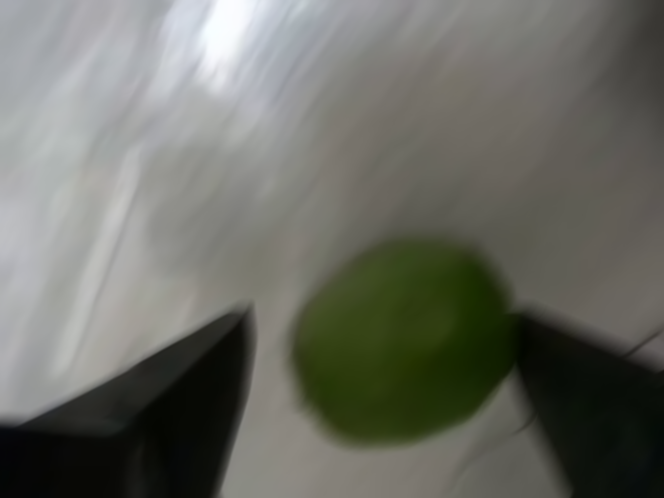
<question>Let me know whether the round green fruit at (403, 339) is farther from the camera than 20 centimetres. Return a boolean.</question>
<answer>False</answer>
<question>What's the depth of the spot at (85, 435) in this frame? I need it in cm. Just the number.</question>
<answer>4.9</answer>
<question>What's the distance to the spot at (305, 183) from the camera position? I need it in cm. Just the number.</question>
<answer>12.2</answer>
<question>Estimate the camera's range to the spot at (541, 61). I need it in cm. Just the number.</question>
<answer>11.3</answer>
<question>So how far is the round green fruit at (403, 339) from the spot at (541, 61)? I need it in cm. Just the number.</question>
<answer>7.9</answer>
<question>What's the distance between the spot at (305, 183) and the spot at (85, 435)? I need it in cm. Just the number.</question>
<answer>8.5</answer>
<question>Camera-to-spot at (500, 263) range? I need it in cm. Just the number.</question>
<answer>13.2</answer>
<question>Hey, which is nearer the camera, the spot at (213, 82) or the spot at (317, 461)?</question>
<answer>spot at (213, 82)</answer>
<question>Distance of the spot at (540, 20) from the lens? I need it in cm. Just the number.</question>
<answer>11.0</answer>
